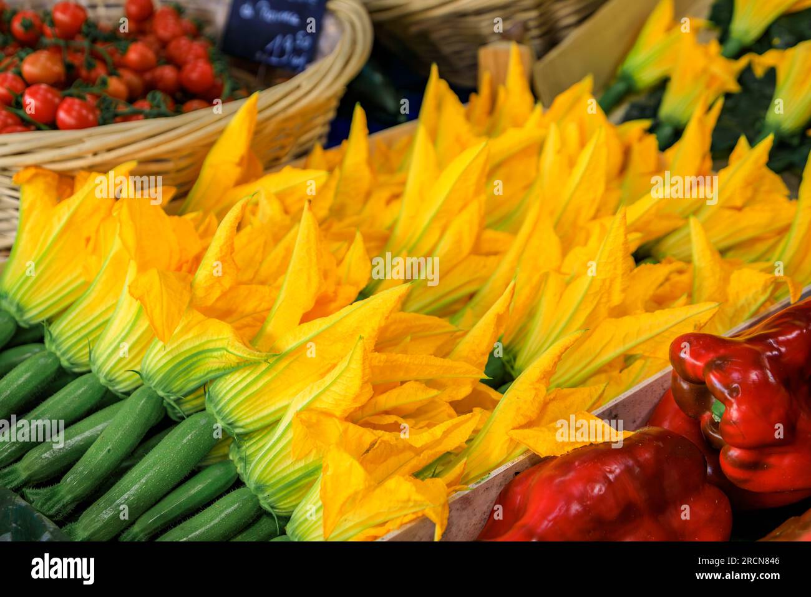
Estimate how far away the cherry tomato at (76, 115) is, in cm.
88.3
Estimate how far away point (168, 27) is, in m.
1.07
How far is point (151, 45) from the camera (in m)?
1.06
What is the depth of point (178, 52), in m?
1.05
